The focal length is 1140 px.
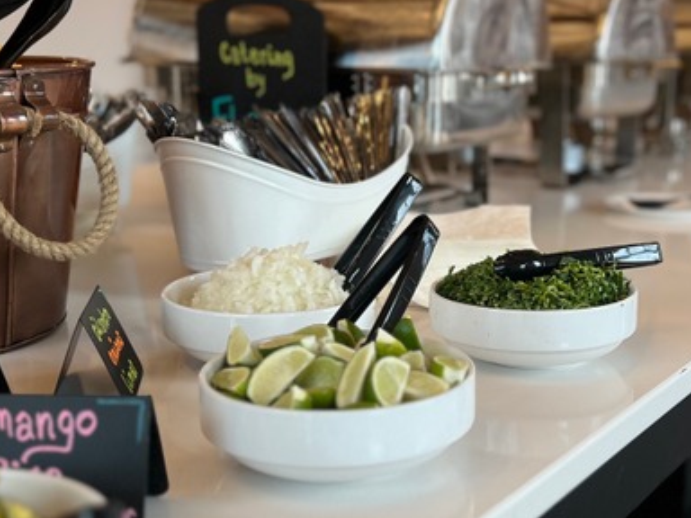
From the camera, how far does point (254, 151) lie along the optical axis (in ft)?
4.43

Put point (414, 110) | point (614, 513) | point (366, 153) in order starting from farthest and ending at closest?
point (414, 110), point (366, 153), point (614, 513)

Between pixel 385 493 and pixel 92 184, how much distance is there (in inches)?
31.7

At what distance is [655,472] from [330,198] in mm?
469

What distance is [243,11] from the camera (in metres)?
1.90

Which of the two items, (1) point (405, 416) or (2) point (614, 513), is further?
(2) point (614, 513)

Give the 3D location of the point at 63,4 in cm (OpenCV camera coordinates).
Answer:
(-23, -21, 98)

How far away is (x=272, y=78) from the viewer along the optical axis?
183 cm

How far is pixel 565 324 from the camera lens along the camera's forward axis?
961 mm

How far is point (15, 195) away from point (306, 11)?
0.89 metres

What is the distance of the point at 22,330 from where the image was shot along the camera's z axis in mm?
1093

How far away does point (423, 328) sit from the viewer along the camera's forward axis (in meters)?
1.19

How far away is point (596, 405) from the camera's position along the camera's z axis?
925mm

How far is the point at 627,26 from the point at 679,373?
1.62 m

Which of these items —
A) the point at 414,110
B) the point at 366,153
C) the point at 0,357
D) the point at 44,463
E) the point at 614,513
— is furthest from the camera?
the point at 414,110

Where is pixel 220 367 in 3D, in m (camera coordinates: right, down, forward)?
(-0.09, 0.08, 0.80)

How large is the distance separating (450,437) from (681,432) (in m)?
0.39

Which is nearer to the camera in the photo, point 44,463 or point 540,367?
point 44,463

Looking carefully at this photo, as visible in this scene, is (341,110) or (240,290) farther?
(341,110)

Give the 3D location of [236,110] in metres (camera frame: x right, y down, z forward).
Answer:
(-0.17, -0.24, 1.86)

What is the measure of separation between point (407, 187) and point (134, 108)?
44cm

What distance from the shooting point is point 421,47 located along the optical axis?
180cm

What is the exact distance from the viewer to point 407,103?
168 cm
